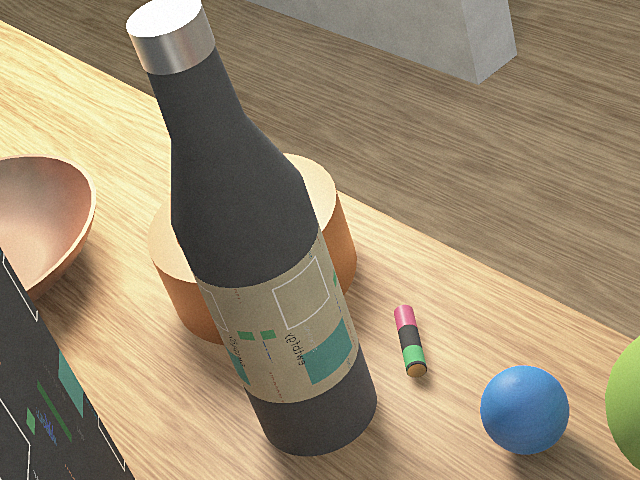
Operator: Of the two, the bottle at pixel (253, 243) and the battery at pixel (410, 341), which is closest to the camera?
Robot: bottle
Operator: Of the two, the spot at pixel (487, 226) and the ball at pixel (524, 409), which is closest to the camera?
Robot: ball at pixel (524, 409)
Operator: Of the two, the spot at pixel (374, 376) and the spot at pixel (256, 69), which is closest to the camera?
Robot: spot at pixel (374, 376)
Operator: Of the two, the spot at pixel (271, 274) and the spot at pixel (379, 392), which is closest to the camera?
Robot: spot at pixel (271, 274)
